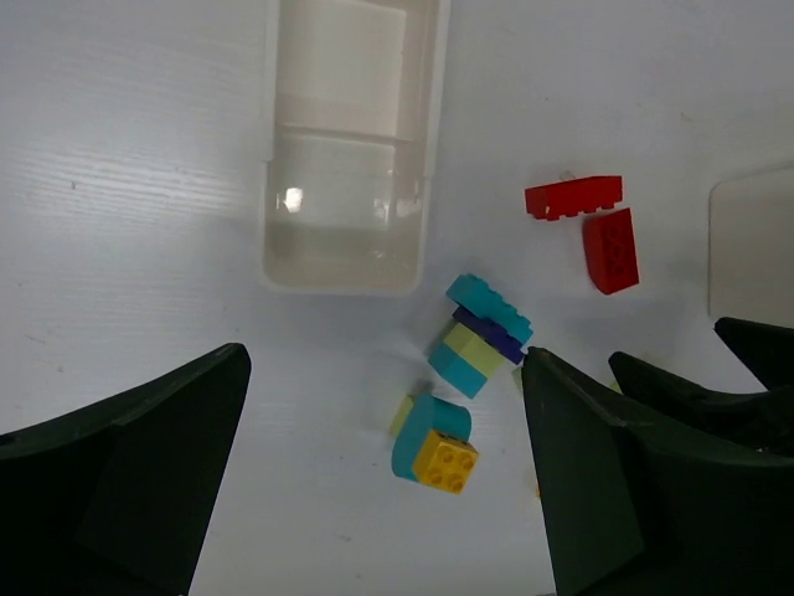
Comparing distances from the fingertips to the red lego seen at (x=586, y=195) and to the yellow brick seen at (x=444, y=462), the shorter one belongs to the yellow brick.
From the end effector fingertips to the lime-and-cyan plastic brick seen at (x=469, y=291) it is 205 millimeters.
